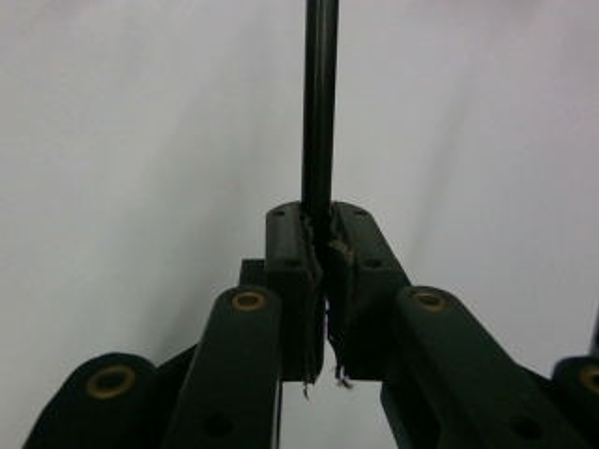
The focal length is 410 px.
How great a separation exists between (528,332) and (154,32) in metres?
0.262

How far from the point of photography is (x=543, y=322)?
194 mm

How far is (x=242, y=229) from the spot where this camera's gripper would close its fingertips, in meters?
0.097

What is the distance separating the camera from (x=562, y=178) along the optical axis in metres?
0.217

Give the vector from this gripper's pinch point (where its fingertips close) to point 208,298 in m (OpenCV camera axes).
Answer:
(-0.047, 0.028, 0.080)

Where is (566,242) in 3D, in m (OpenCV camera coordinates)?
(0.131, 0.009, 0.206)

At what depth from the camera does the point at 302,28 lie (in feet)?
0.807

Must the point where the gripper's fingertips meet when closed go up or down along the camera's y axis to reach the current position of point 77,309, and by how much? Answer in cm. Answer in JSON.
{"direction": "down", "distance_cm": 3.4}

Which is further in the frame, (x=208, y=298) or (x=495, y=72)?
(x=495, y=72)

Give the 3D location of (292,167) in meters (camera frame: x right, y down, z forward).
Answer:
(-0.004, -0.030, 0.217)

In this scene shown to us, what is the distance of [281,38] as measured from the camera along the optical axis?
0.244m

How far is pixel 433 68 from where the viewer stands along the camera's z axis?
238mm

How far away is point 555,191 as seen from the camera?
21.5 cm

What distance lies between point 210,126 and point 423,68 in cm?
12.7

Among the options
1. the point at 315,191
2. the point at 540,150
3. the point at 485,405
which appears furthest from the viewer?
the point at 540,150

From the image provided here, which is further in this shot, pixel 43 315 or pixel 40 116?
pixel 40 116

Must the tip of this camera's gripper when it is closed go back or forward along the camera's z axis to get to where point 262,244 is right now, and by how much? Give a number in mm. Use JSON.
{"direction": "forward", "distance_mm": 89}

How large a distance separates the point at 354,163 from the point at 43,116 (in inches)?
7.03

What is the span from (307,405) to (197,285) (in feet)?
0.246

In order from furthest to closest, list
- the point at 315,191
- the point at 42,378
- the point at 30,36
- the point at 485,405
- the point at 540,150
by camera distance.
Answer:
1. the point at 30,36
2. the point at 540,150
3. the point at 42,378
4. the point at 315,191
5. the point at 485,405

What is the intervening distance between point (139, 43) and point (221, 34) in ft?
0.166

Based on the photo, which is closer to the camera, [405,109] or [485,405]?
[485,405]

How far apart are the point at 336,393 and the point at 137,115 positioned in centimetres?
18.1

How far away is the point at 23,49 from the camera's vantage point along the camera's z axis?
0.786 ft

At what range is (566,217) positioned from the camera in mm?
210

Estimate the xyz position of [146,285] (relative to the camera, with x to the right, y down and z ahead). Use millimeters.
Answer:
(-75, 30, 195)

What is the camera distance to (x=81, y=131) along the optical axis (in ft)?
0.727
